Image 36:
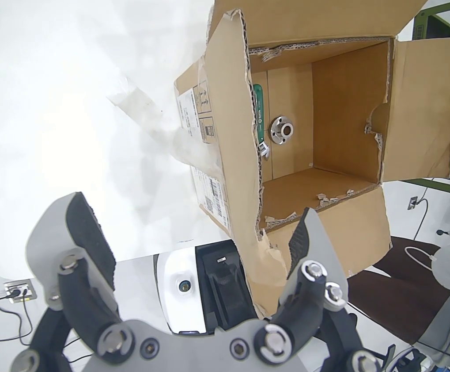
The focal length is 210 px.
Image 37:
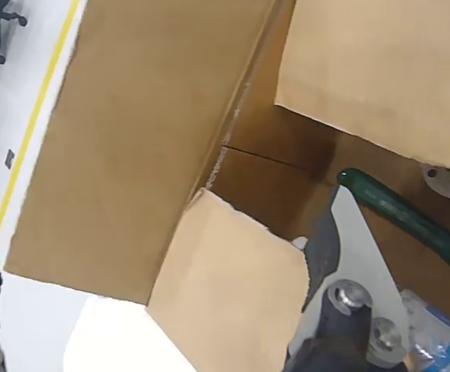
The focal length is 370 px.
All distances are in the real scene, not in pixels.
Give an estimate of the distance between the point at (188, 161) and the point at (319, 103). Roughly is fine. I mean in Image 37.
0.10m
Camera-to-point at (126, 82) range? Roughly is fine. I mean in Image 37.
0.24m
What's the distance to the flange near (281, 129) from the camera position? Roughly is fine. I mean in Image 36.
0.46m
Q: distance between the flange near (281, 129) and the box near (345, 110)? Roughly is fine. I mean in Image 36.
0.12m
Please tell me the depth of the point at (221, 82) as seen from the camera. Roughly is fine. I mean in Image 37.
0.26m
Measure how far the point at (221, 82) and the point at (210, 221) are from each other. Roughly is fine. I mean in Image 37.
0.10m
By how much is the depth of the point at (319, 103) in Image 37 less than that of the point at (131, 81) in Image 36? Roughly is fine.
0.08m
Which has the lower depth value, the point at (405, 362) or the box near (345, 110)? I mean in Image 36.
the box near (345, 110)
